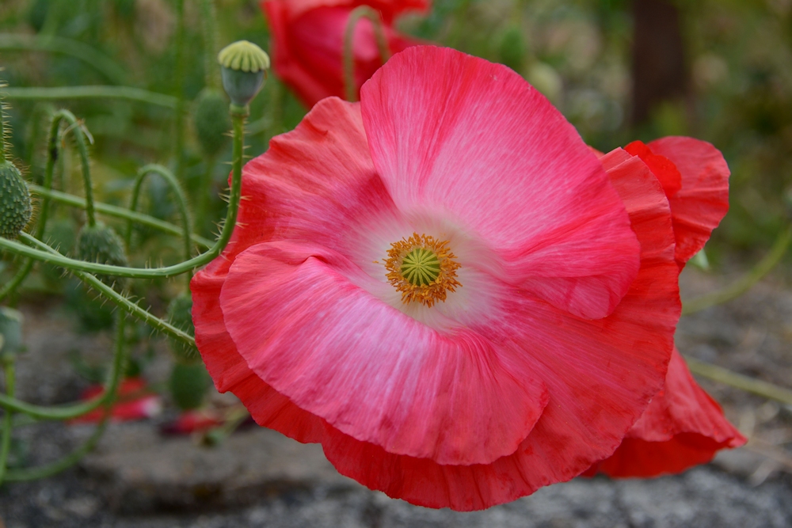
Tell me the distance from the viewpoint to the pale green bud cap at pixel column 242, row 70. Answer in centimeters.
The depth is 20.8 centimeters.
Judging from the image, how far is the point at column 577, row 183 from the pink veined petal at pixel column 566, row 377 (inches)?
Approximately 1.4 inches.
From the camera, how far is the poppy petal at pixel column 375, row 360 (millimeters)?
198 millimeters or so.
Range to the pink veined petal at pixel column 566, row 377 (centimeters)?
About 21.0 centimeters from the camera.
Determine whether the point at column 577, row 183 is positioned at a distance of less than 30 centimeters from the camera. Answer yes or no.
yes
